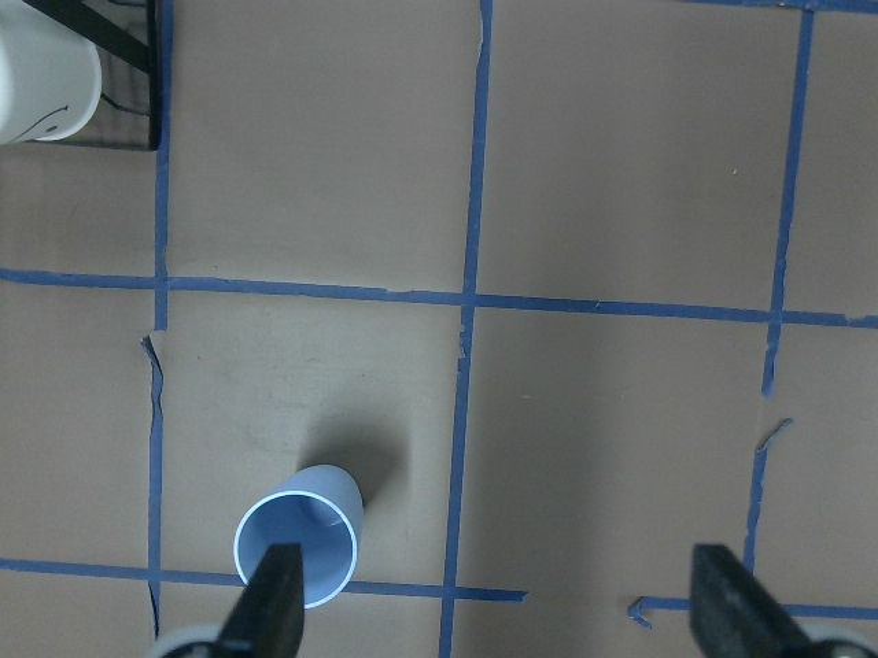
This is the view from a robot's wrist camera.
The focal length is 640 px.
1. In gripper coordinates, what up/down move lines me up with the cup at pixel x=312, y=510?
Move the gripper 12.5 centimetres down.
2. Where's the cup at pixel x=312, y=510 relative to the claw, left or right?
Pretty sure it's left.
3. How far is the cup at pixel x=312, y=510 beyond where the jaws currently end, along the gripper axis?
Estimated 33.7 centimetres.
